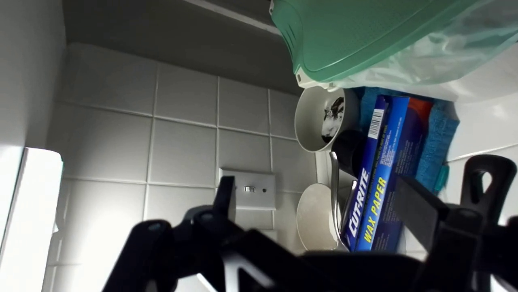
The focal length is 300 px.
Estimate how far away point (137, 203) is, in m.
0.44
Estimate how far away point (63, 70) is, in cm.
44.7
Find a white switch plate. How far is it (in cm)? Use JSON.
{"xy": [257, 200], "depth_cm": 53.8}
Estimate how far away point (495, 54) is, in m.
0.21
